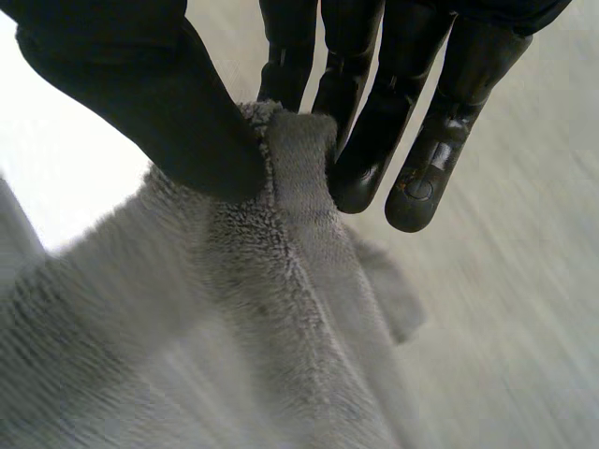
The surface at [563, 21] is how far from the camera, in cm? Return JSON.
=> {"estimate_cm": 46.6}
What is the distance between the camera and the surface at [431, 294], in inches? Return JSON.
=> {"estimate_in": 21.3}
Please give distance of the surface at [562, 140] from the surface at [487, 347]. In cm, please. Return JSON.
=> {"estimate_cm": 29.8}
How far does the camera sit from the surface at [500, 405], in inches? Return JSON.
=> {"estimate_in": 20.6}
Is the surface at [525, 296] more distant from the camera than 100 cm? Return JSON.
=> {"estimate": false}
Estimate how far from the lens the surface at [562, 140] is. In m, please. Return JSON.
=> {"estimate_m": 0.476}
